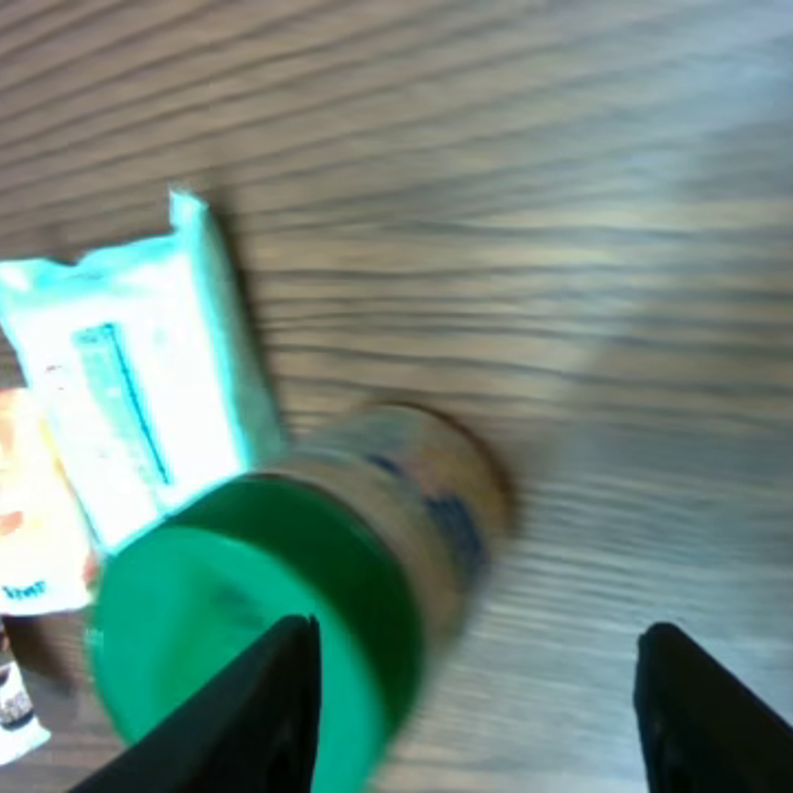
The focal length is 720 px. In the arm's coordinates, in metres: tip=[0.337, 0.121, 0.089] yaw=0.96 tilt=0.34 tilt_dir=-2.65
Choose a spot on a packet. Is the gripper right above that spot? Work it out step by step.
Packet: at (122, 322)
Spot straight below the gripper: (601, 431)
Error right in the image ≈ -0.128 m
Error up in the image ≈ 0.025 m
Image right, in the arm's axes = (cos(yaw), sin(yaw)) = (cos(0.96), sin(0.96)) = (0.574, 0.819)
Image up, in the arm's axes = (-sin(yaw), cos(yaw)) = (-0.819, 0.574)
Move = error right × image right + error up × image up = -0.128 × (0.574, 0.819) + 0.025 × (-0.819, 0.574) = (-0.094, -0.090) m
Target = tip + move = (0.337, 0.121) + (-0.094, -0.090) = (0.243, 0.031) m
Length of the move = √((-0.094)² + (-0.090)²) = 0.130 m
Lined up (within 0.02 m)? 0.130 ≥ 0.02, so no
